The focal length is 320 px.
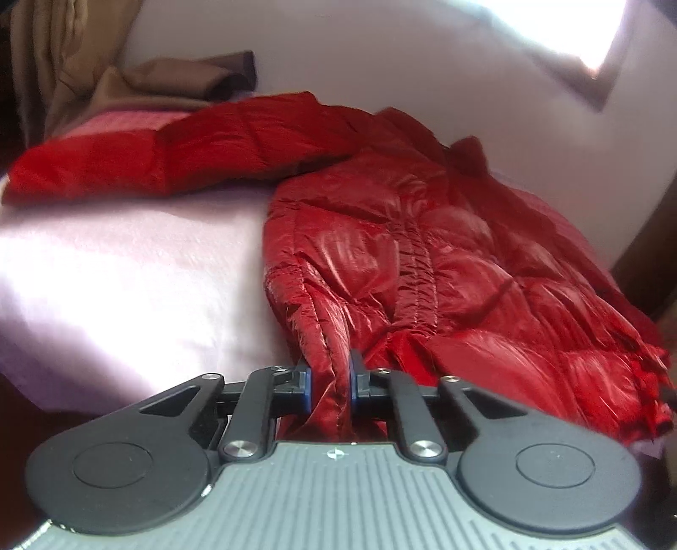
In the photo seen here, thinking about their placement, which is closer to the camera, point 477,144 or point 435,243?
point 435,243

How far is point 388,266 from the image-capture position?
9.87 inches

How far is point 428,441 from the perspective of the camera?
0.062 m

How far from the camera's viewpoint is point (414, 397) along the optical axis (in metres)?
0.084

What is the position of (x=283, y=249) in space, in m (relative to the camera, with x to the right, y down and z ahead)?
(-0.037, -0.024, 0.229)

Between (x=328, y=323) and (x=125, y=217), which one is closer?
(x=328, y=323)

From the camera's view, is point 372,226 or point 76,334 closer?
point 76,334

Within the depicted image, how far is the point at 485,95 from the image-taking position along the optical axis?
1.847 ft

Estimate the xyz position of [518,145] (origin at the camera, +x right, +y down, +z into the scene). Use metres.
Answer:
(0.456, -0.341, 0.633)

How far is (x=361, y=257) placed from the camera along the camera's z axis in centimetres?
24.9

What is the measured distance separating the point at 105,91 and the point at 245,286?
1.780ft

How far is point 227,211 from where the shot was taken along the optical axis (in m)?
0.280

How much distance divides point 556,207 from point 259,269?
2.899ft

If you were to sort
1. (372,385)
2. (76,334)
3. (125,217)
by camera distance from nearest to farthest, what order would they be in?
1. (372,385)
2. (76,334)
3. (125,217)

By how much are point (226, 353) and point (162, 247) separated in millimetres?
110

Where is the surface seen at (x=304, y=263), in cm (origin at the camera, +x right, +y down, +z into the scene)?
(-2.1, -1.3, 21.9)

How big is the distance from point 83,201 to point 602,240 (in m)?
1.297

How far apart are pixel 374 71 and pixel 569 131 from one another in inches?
20.81

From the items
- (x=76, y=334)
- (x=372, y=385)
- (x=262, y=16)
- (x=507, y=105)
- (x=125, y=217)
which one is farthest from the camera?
(x=507, y=105)

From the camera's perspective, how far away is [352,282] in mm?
225

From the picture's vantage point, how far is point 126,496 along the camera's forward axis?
0.038 m

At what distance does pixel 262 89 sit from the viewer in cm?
58.6

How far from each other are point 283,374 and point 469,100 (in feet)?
2.373
